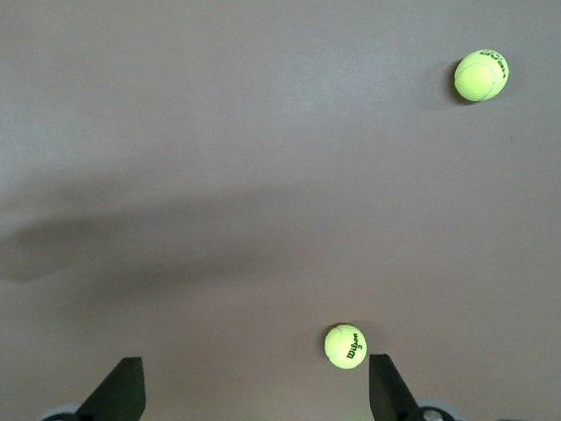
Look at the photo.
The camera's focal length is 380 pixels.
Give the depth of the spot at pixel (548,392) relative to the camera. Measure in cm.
67.2cm.
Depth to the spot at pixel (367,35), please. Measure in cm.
55.8cm.
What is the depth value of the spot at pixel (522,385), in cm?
67.1cm.
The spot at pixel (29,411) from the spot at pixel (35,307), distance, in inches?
8.5in.
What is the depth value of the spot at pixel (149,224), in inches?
24.5in.
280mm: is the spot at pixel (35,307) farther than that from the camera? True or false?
True.
